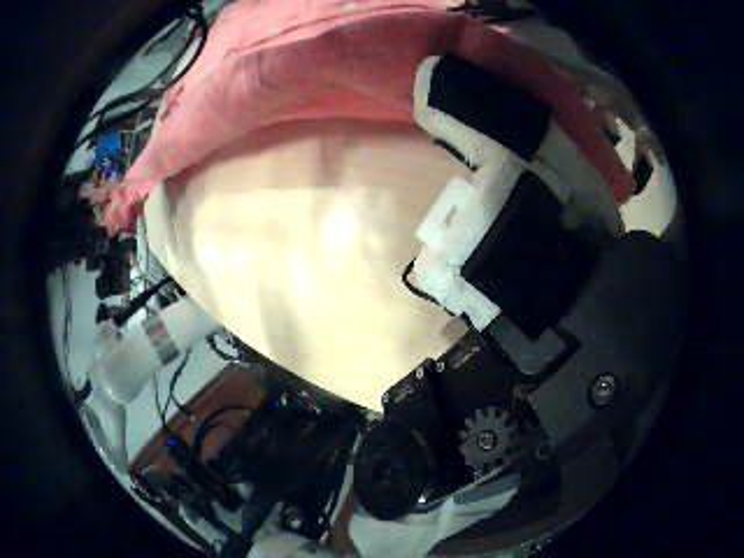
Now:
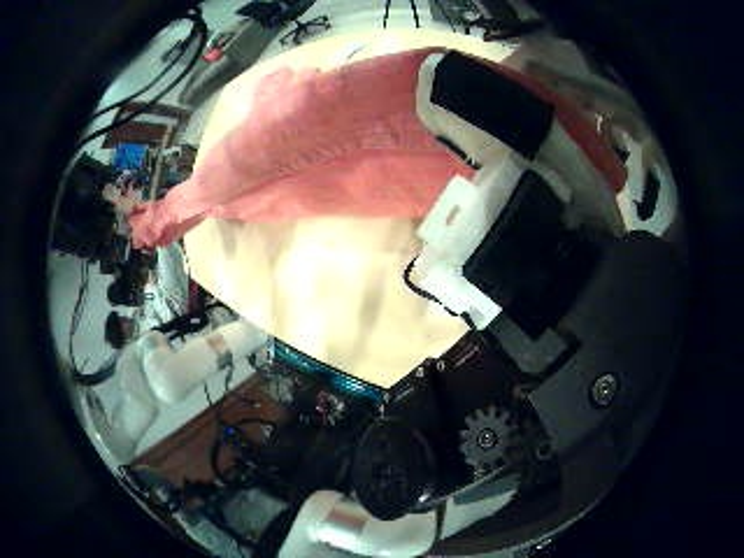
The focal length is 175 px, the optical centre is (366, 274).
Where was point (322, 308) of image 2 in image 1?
[246, 279]
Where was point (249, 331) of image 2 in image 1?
[194, 312]
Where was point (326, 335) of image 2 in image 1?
[263, 325]
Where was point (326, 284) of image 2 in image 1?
[244, 236]
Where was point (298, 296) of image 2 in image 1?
[219, 261]
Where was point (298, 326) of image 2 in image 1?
[231, 308]
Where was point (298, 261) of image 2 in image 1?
[211, 203]
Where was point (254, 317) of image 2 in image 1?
[194, 295]
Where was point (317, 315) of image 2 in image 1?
[244, 291]
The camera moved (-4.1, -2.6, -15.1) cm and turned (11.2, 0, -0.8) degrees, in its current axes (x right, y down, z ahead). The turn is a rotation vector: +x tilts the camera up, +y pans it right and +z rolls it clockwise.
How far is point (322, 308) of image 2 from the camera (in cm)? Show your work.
In image 1: (246, 279)
Lens distortion: too large to triangulate
Estimated depth ~ 30.2 cm
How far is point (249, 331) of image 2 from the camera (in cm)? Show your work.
In image 1: (194, 312)
Lens distortion: too large to triangulate
Estimated depth ~ 38.0 cm
